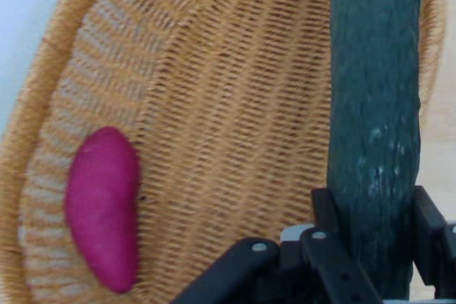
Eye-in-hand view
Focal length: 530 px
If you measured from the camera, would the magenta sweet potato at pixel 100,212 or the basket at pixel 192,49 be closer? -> The magenta sweet potato.
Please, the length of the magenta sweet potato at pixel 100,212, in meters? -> Roughly 0.105 meters.
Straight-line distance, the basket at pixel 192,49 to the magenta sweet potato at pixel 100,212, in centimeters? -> Roughly 14.4 centimeters.
